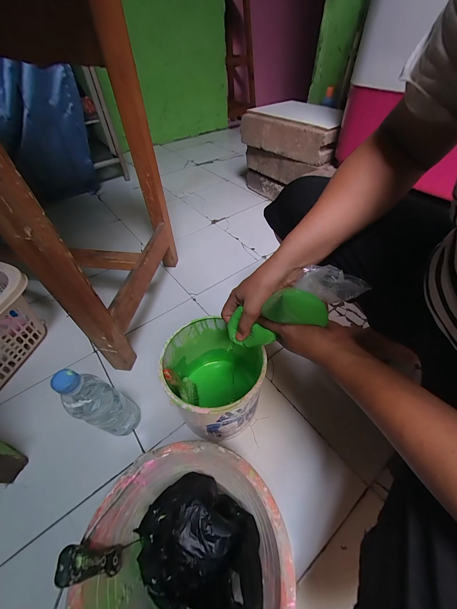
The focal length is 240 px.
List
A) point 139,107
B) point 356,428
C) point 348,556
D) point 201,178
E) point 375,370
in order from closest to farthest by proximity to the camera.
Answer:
point 375,370 → point 348,556 → point 356,428 → point 139,107 → point 201,178

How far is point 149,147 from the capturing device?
2.054ft

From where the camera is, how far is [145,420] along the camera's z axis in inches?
20.94

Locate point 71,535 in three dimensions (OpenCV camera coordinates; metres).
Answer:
(-0.269, 0.394, 0.418)

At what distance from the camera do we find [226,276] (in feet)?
2.71

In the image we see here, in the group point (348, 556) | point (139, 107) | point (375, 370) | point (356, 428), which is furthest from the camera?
point (139, 107)

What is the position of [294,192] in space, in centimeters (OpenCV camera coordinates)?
(11.9, -20.1, 44.0)

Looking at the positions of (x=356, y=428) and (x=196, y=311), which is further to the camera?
(x=196, y=311)

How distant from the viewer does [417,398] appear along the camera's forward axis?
234 millimetres

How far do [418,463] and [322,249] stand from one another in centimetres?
25.3

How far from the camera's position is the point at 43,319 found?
28.94 inches

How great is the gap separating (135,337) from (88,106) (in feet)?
4.48

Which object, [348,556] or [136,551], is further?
[348,556]

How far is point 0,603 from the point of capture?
0.37 meters

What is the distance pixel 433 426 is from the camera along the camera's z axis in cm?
21.0

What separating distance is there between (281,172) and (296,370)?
0.84 metres

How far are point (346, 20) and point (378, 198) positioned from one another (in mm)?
1238

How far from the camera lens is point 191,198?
3.974 ft

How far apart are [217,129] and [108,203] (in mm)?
1343

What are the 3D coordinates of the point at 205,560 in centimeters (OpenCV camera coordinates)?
(-3.6, 39.3, 37.6)

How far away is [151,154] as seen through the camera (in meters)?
0.63

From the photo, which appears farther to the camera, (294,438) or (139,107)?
(139,107)

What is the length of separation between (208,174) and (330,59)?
72.9 cm
